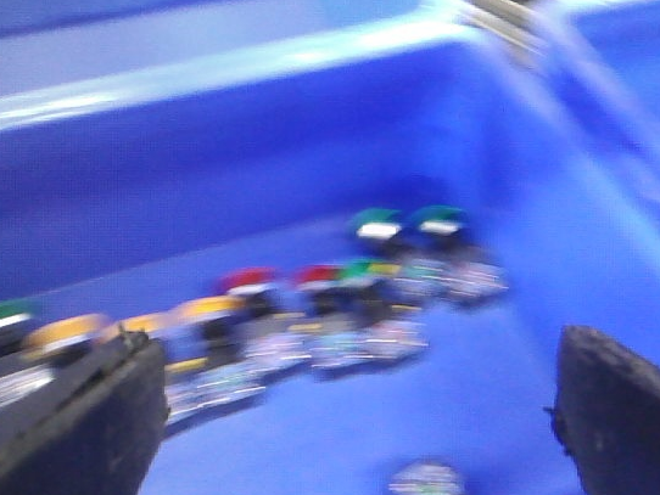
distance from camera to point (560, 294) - 37.8 cm
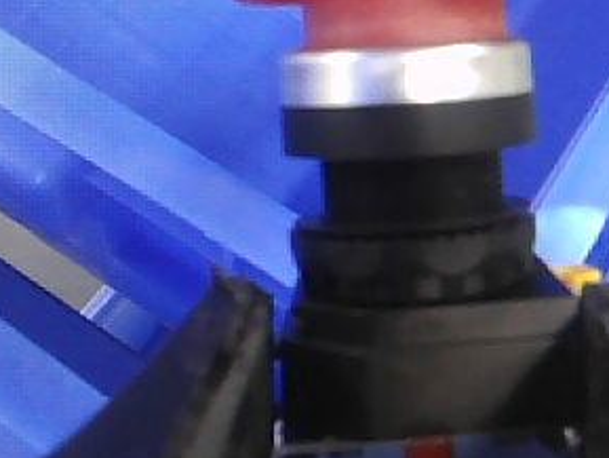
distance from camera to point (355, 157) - 11.3 cm
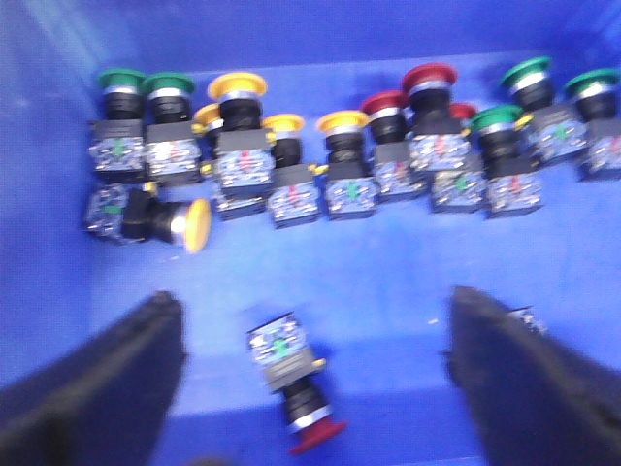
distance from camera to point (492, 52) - 39.3 cm
